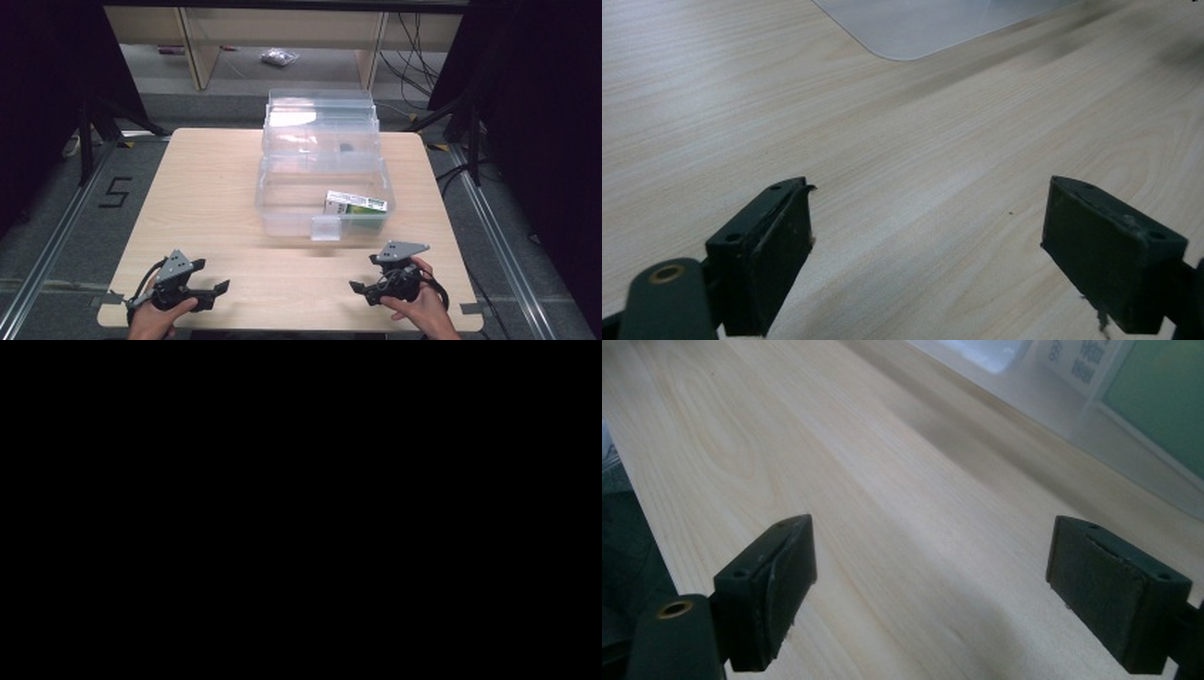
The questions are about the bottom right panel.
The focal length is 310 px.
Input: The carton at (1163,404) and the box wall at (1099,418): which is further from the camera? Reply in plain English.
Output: The box wall is further.
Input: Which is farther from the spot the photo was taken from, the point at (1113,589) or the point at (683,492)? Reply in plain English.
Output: The point at (683,492) is further.
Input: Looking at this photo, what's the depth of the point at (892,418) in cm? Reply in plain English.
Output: Estimated at 20.0 cm.
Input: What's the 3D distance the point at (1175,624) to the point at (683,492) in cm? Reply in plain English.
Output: Straight line: 23.3 cm.
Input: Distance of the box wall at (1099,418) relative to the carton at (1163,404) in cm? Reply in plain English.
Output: Approximately 3.5 cm.
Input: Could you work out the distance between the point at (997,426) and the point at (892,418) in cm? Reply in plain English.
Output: My estimate is 6.6 cm.
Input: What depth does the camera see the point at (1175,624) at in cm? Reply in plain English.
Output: Its depth is about 6.3 cm.
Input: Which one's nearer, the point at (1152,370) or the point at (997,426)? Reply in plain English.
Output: The point at (1152,370) is the nearer one.
